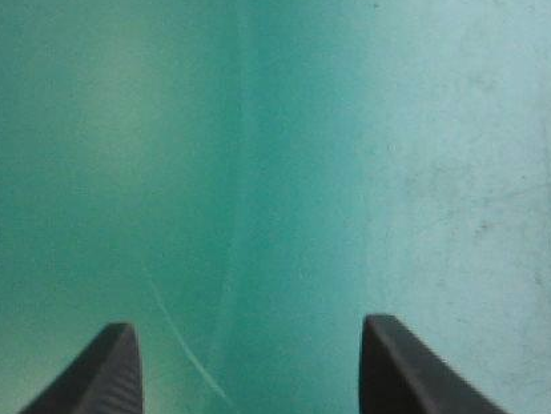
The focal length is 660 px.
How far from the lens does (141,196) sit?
359 millimetres

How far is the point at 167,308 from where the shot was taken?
1.107ft

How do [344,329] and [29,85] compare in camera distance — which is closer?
[344,329]

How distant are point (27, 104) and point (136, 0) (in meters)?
0.092

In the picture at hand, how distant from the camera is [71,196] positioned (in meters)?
0.363

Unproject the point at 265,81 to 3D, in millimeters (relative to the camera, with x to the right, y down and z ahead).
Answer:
(-6, -72, 375)

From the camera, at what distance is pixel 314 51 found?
378mm

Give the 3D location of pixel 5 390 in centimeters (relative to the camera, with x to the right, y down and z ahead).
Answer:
(-13.7, 9.3, 33.1)

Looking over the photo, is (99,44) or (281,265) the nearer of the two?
(281,265)

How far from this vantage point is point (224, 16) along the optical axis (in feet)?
1.286

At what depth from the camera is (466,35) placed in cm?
37.2

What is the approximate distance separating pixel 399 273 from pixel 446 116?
9.0cm

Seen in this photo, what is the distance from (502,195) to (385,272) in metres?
0.071

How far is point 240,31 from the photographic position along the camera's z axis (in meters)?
0.388

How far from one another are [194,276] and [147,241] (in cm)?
3.3

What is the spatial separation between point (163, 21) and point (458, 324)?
0.241 m

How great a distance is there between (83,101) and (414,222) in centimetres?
20.2

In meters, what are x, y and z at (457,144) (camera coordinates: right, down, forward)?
(0.095, -0.033, 0.352)

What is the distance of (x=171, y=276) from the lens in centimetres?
34.3

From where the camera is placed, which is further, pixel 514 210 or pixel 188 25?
pixel 188 25

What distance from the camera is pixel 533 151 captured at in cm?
34.6
